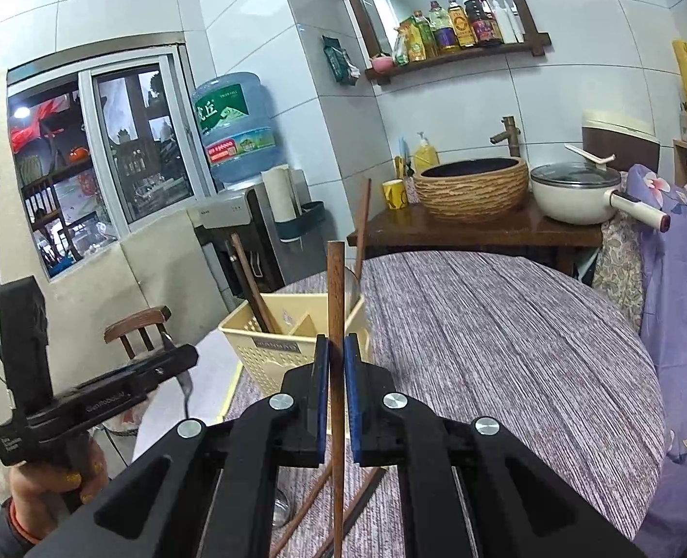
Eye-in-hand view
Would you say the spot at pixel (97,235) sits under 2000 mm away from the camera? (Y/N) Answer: Y
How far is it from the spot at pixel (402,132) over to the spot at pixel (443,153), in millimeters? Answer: Roughly 196 mm in a straight line.
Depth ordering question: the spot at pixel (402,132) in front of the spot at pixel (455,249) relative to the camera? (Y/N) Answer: N
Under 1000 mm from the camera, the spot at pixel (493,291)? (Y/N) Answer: Y
